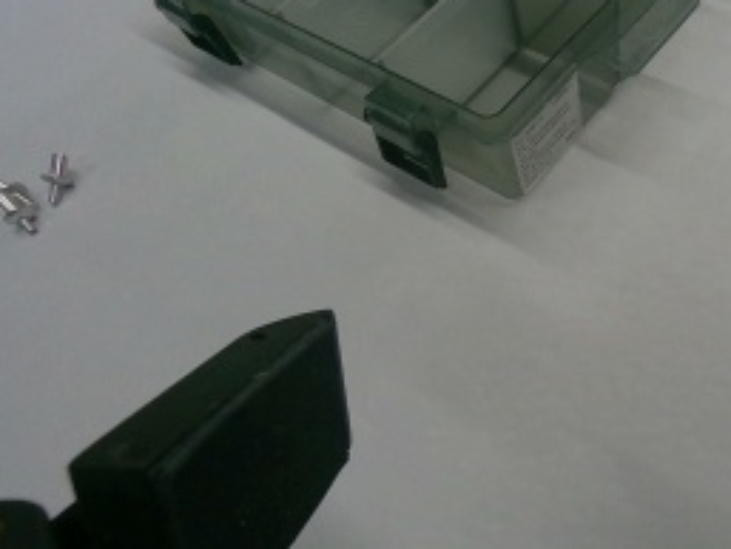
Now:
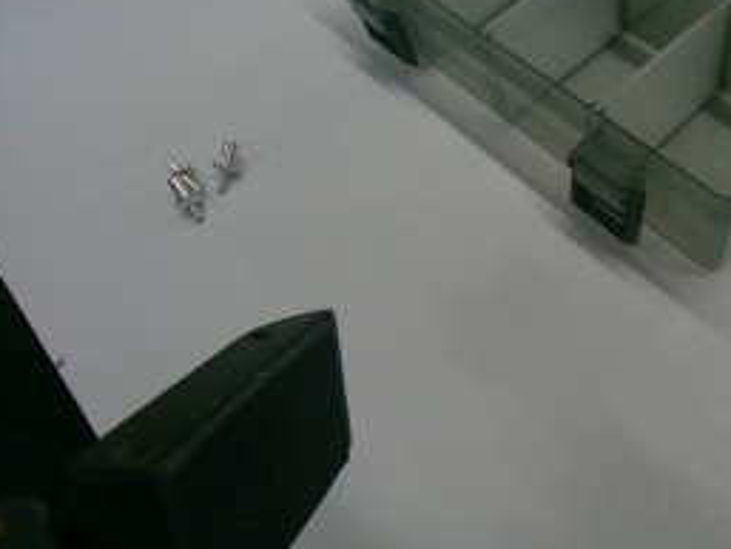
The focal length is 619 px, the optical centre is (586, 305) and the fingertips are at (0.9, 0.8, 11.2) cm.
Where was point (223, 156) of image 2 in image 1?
[53, 169]
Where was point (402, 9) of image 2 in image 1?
[209, 10]
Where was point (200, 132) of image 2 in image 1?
[31, 152]
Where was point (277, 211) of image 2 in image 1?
[111, 213]
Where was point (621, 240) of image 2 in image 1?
[431, 185]
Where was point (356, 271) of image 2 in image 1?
[194, 256]
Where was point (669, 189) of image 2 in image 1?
[463, 130]
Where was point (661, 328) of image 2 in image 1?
[474, 257]
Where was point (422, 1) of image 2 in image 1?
out of view
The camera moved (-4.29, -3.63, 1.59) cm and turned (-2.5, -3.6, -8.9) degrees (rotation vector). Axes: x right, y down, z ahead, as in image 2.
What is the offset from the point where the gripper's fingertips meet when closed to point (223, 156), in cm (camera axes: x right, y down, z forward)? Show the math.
Same point in image 1: (53, 169)
Lens distortion: small
Without the rotation = (53, 169) rotated by (2.5, 3.6, 8.9) degrees = (139, 72)
Shift in x = 139 − 223 = -84 px
Pixels from centre = 139 − 586 = -447 px
Depth = (focal length × move right − pixels from centre × move ahead) / shift = (619 × (-4.29) − (-447) × 1.59) / (-84) = (-2655.51 − (-710.73)) / (-84) = -1944.78 / (-84) = 23.2 cm
Right of the camera = (x − centre x) × depth / focal length = (223 − 586) × 23.2 / 619 = -13.6 cm
Down from the camera = (y − centre y) × depth / focal length = (156 − 305) × 23.2 / 619 = -5.6 cm
From the fingertips = (right, down, depth) − fingertips = (-13.6, -5.6, 23.2) − (0.9, 0.8, 11.2) = (-14.5, -6.4, 12.0) cm
Would the fingertips close on that exact spot? no
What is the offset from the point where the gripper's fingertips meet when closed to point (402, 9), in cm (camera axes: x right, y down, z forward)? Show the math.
Same point in image 1: (209, 10)
Lens distortion: small
Without the rotation = (209, 10) rotated by (2.5, 3.6, 8.9) degrees = (303, -65)
Shift in x = 303 − 402 = -99 px
Pixels from centre = 303 − 586 = -283 px
Depth = (focal length × move right − pixels from centre × move ahead) / shift = (619 × (-4.29) − (-283) × 1.59) / (-99) = (-2655.51 − (-449.97)) / (-99) = -2205.54 / (-99) = 22.3 cm
Right of the camera = (x − centre x) × depth / focal length = (402 − 586) × 22.3 / 619 = -6.6 cm
Down from the camera = (y − centre y) × depth / focal length = (9 − 305) × 22.3 / 619 = -10.7 cm
From the fingertips = (right, down, depth) − fingertips = (-6.6, -10.7, 22.3) − (0.9, 0.8, 11.2) = (-7.5, -11.5, 11.1) cm
Would the fingertips close on that exact spot? no
